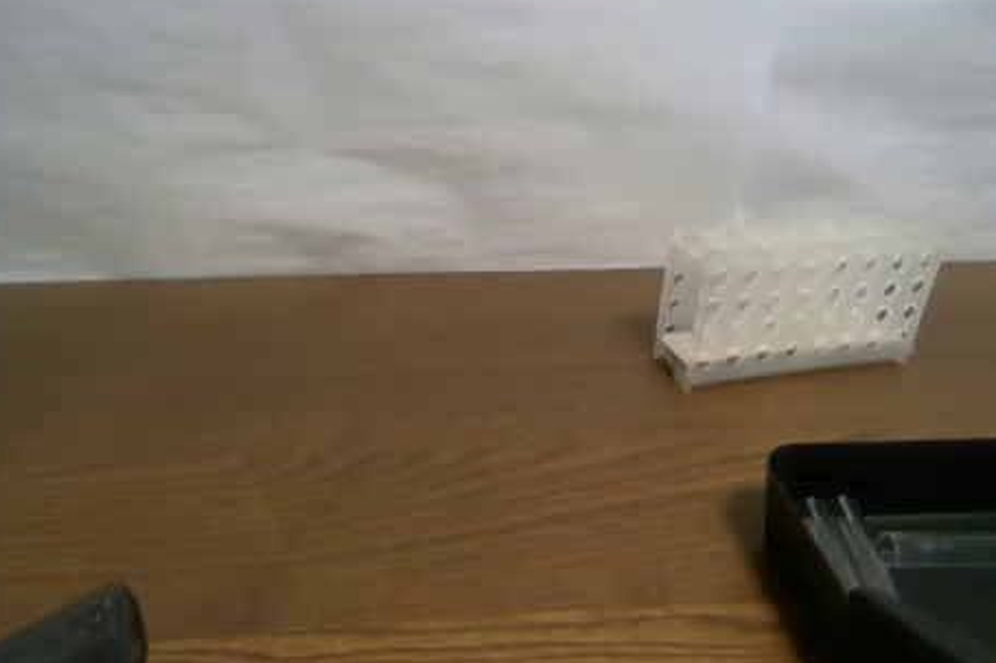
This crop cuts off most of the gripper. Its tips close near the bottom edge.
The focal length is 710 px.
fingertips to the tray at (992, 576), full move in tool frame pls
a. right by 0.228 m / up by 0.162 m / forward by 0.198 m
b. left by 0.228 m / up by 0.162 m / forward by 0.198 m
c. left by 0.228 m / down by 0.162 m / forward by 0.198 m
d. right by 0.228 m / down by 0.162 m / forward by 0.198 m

d

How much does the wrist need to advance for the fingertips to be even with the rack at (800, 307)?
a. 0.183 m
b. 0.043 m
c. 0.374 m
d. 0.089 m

c

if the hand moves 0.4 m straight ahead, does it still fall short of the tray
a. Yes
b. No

b

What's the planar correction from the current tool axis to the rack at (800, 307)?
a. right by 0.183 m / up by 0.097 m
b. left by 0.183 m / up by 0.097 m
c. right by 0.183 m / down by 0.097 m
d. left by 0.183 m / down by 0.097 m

c

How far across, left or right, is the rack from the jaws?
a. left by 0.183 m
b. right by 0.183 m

b

